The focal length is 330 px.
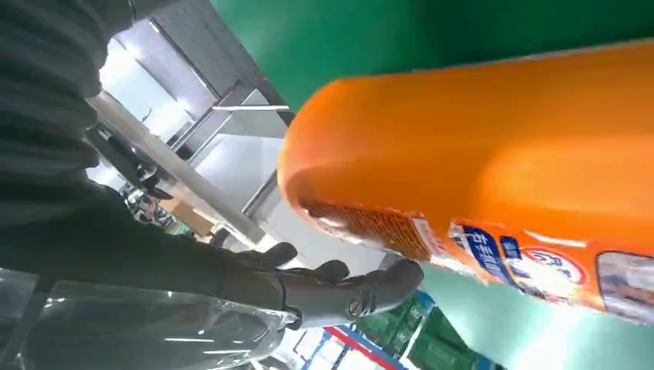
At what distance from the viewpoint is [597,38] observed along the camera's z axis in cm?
11.0

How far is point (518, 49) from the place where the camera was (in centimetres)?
12.7

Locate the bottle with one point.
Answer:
(493,169)

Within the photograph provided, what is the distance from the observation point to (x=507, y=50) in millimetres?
130
